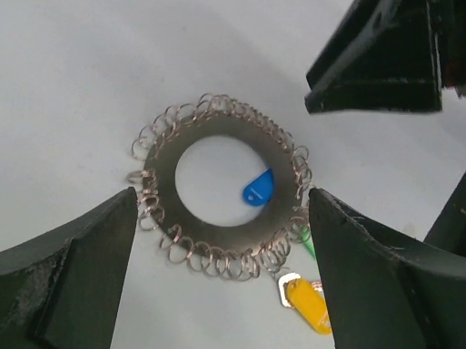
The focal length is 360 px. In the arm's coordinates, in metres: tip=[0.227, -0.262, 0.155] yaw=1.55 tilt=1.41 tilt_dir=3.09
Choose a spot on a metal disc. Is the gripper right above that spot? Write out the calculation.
Metal disc: at (245, 237)
Where the gripper would land: (186, 270)
Error right in the picture ≈ 0.047 m
Error up in the picture ≈ 0.029 m
Picture right, in the arm's axes = (cos(yaw), sin(yaw)) = (cos(1.55), sin(1.55)) = (0.021, 1.000)
Picture up, in the arm's axes = (-sin(yaw), cos(yaw)) = (-1.000, 0.021)
Move = error right * picture right + error up * picture up = 0.047 * (0.021, 1.000) + 0.029 * (-1.000, 0.021) = (-0.028, 0.048) m
New position = tip + move = (0.227, -0.262) + (-0.028, 0.048) = (0.199, -0.214) m
Distance to move = sqrt((-0.028)^2 + 0.048^2) = 0.056 m
Lined up (within 0.02 m)? 0.056 >= 0.02, so no
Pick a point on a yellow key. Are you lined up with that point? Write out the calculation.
Yellow key: at (304, 296)
Where the gripper would land: (186, 270)
Error right in the picture ≈ 0.094 m
Error up in the picture ≈ -0.017 m
Picture right, in the arm's axes = (cos(yaw), sin(yaw)) = (cos(1.55), sin(1.55)) = (0.021, 1.000)
Picture up, in the arm's axes = (-sin(yaw), cos(yaw)) = (-1.000, 0.021)
Move = error right * picture right + error up * picture up = 0.094 * (0.021, 1.000) + (-0.017) * (-1.000, 0.021) = (0.019, 0.094) m
New position = tip + move = (0.227, -0.262) + (0.019, 0.094) = (0.246, -0.168) m
Distance to move = sqrt(0.019^2 + 0.094^2) = 0.096 m
Lined up (within 0.02 m)? 0.096 >= 0.02, so no
